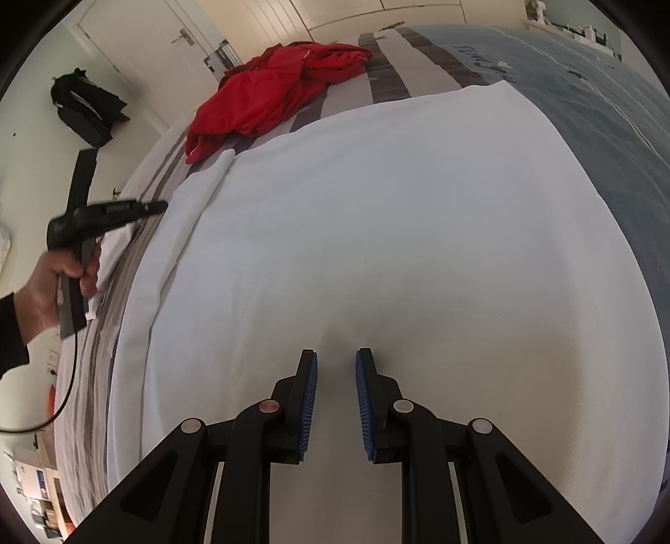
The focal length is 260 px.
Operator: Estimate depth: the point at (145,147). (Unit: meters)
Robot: Depth: 1.591m.
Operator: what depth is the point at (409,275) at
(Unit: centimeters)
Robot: It's about 12.4cm away.
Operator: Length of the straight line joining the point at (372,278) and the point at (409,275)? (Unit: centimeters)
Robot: Roughly 1.9cm in a straight line.
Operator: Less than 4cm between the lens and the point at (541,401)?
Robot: No.
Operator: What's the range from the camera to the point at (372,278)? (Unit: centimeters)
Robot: The point at (372,278) sits about 13.2cm away.
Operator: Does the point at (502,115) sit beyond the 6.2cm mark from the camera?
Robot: Yes.
